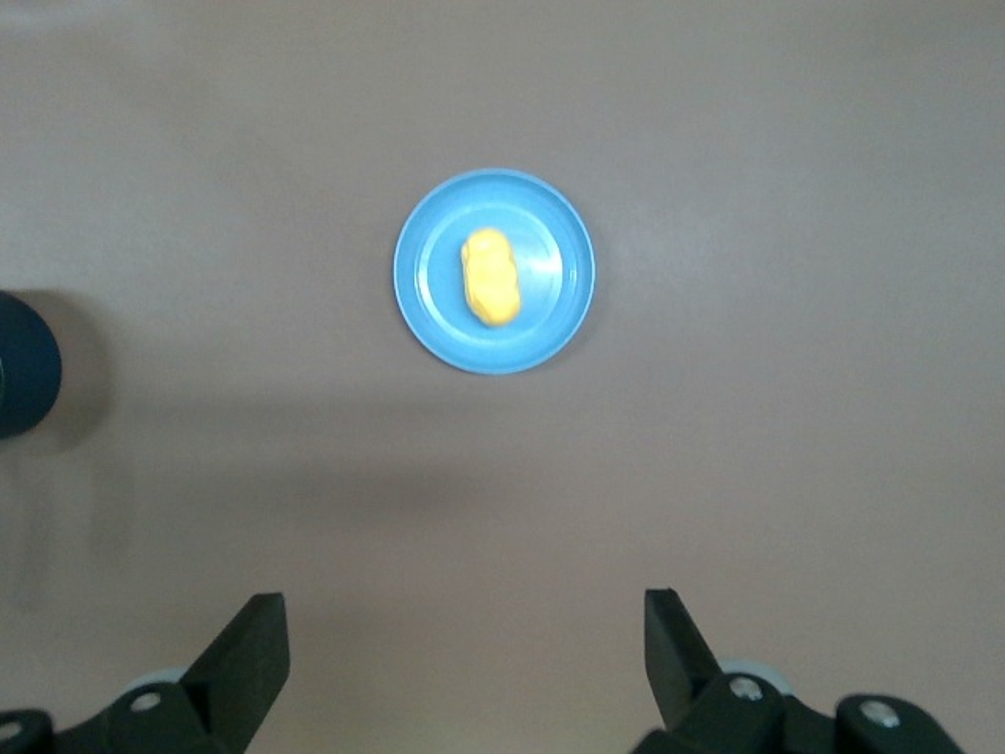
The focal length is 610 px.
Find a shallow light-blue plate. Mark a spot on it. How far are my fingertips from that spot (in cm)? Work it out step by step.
Where the fingertips would meet: pixel (466, 600), depth ≈ 16.4 cm
Shallow light-blue plate: pixel (514, 203), depth ≈ 60.0 cm
Forward = object depth - fingertip depth = 60.0 - 16.4 = 43.6 cm
Right of the fingertips ≈ 1.9 cm
Down from the fingertips ≈ -23.4 cm
Distance = √(forward² + right² + down²) = √(43.6² + 1.9² + (-23.4)²) = 49.5 cm
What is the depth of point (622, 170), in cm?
60.5
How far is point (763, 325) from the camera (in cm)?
61.8
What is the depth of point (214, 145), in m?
0.61
